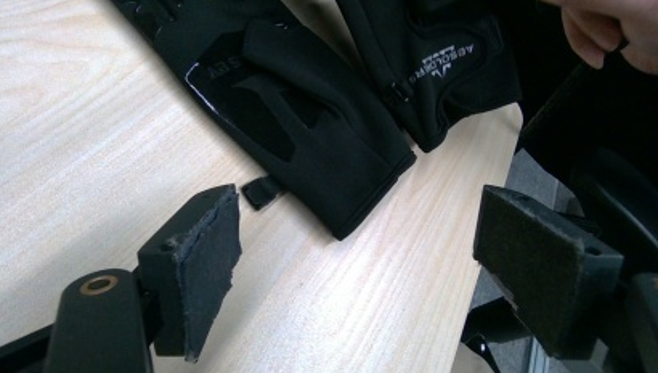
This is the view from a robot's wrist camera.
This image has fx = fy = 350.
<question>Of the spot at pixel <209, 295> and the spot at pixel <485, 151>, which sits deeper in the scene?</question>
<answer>the spot at pixel <485, 151></answer>
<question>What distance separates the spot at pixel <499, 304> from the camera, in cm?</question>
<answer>~41.7 cm</answer>
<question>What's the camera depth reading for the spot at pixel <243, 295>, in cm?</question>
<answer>~14.8 cm</answer>
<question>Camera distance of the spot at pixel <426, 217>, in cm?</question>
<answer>~21.8 cm</answer>
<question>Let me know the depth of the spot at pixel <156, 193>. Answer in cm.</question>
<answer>~14.8 cm</answer>
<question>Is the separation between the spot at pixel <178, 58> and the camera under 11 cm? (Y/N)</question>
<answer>N</answer>
